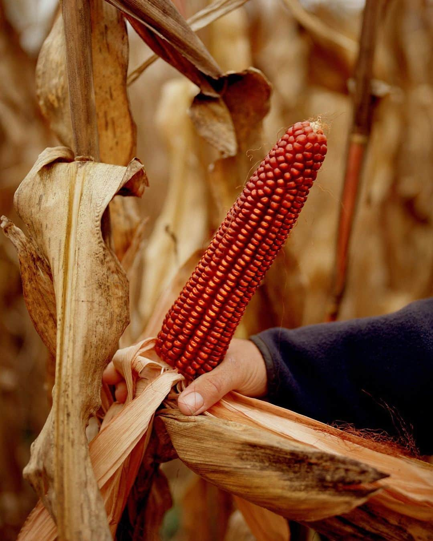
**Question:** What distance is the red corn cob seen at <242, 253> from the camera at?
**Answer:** About 388 mm

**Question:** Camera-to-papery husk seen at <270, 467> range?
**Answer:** About 347 mm

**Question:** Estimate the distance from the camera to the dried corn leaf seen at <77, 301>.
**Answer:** About 358 mm

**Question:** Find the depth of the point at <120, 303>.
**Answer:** About 374 mm

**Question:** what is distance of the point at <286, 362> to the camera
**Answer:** About 476 mm

